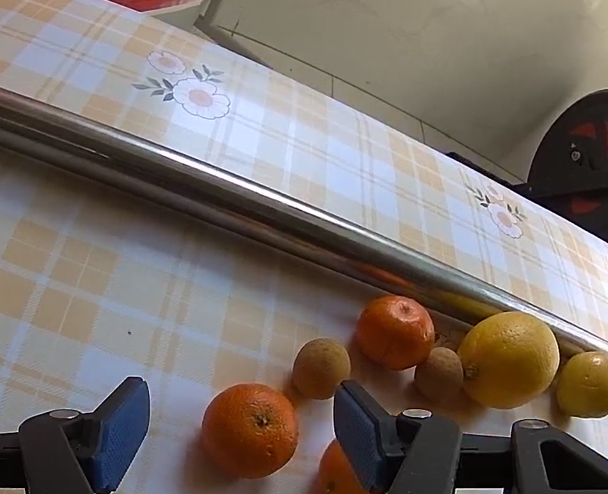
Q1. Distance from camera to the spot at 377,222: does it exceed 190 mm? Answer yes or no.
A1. yes

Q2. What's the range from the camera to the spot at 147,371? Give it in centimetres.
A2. 21.2 cm

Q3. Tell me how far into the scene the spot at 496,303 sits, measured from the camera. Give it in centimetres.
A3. 30.9 cm

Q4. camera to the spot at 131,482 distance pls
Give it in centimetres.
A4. 18.1 cm

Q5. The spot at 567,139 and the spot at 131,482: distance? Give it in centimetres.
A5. 142.3 cm

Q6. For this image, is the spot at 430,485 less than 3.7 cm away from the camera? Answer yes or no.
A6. no

